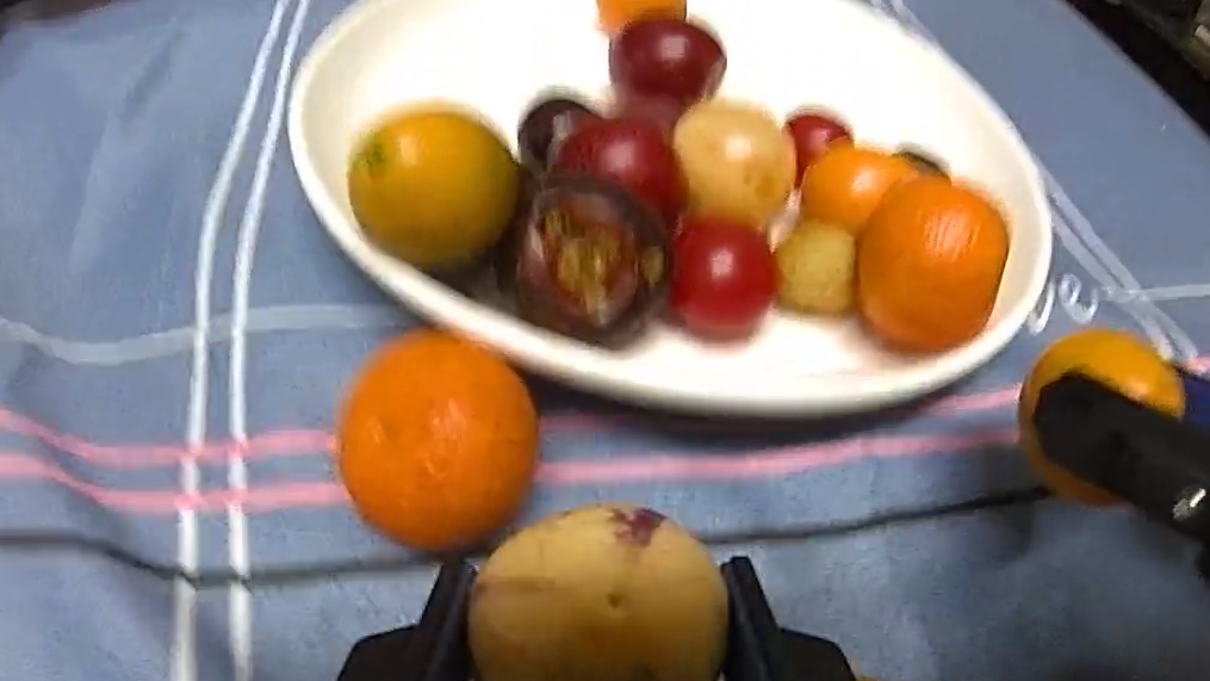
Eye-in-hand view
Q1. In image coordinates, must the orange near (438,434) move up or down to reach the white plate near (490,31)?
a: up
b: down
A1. a

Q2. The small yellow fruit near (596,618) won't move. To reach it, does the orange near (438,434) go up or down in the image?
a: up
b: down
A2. b

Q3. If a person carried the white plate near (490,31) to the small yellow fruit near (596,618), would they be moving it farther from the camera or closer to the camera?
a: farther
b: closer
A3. b

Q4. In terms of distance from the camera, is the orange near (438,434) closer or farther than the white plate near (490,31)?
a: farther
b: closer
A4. b

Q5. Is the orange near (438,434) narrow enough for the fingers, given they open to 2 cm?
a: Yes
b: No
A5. b

